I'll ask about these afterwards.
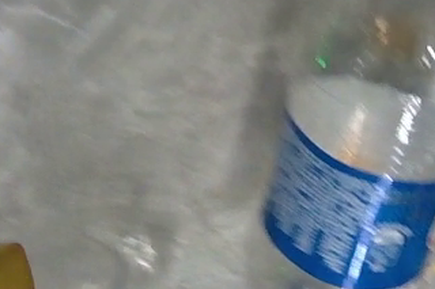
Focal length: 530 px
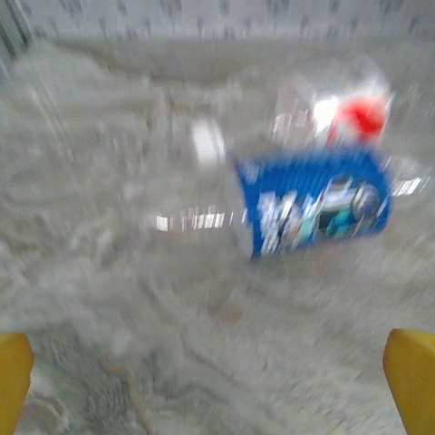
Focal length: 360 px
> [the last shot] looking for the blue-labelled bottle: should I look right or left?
right
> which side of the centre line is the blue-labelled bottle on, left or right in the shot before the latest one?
right
